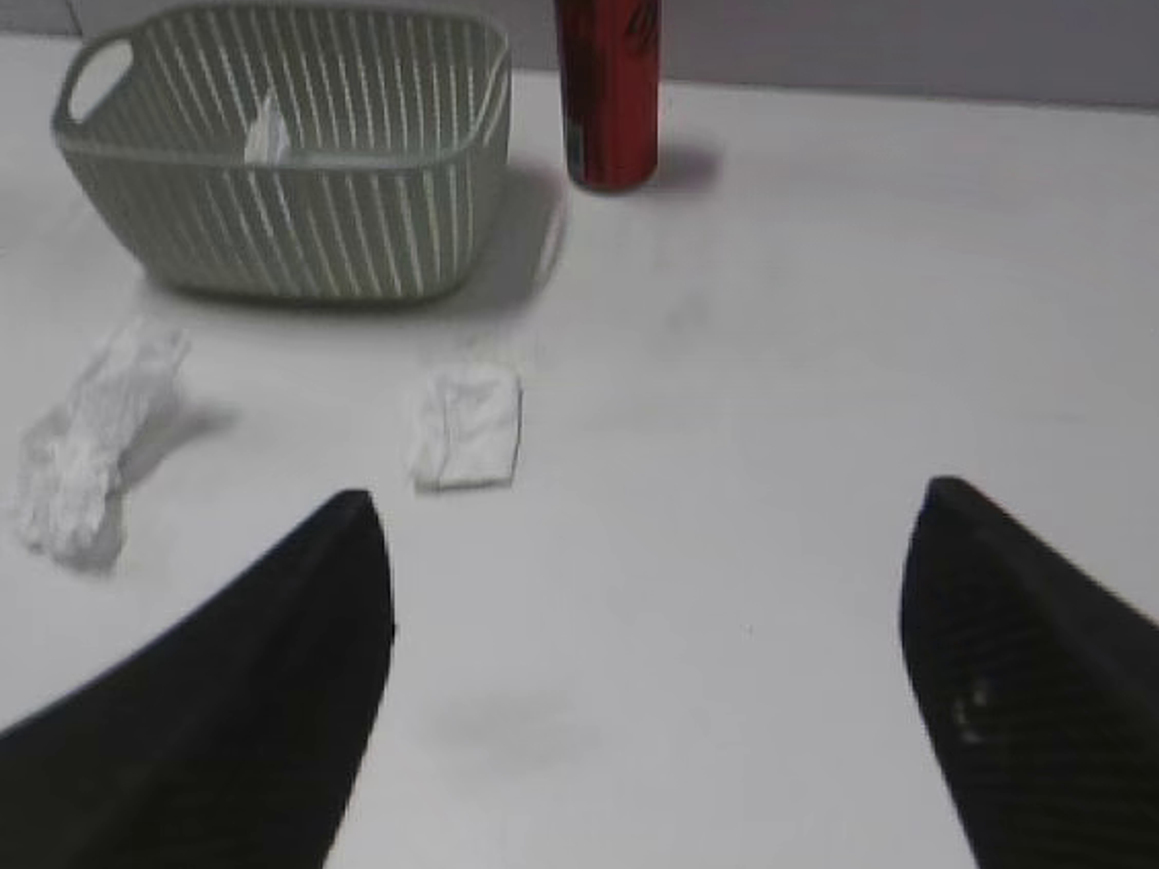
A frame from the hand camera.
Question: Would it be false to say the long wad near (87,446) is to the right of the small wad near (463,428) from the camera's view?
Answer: yes

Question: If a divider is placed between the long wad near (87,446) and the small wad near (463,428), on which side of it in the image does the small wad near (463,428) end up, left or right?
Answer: right

